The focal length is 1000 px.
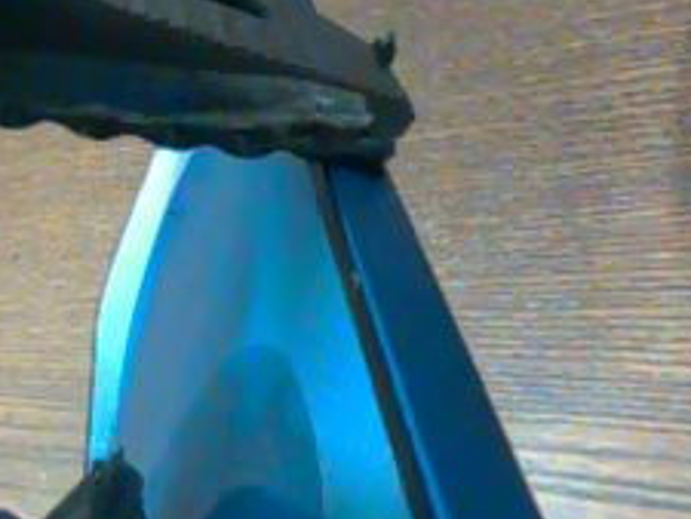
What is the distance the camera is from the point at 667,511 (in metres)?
0.205

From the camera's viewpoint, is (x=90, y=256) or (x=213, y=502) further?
(x=90, y=256)

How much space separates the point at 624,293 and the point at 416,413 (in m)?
0.147

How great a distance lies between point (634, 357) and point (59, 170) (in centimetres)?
21.8

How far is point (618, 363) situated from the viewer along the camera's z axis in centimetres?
21.1

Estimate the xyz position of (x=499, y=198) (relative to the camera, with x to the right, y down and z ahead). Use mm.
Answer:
(35, -15, 231)

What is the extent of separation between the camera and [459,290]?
0.779 feet

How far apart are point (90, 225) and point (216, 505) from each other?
0.253 meters

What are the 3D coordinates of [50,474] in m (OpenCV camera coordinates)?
(-0.100, 0.072, 0.343)

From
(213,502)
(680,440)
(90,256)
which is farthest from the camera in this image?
(90,256)

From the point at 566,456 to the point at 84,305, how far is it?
0.179m

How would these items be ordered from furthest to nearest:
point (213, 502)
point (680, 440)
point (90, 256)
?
point (90, 256) > point (680, 440) > point (213, 502)

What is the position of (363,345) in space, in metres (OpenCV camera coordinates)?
(0.001, 0.007, 0.081)

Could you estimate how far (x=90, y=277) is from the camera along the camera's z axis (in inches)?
13.12

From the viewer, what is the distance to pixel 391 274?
0.280 feet

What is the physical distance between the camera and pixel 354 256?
87mm

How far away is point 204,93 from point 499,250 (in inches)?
6.42

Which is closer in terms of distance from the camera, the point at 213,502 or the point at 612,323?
the point at 213,502

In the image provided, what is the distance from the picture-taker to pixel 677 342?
20.4cm

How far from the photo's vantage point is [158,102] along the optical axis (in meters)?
0.072

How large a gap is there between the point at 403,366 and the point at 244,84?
0.025 m

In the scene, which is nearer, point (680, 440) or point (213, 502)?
point (213, 502)

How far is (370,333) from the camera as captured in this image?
0.081 metres
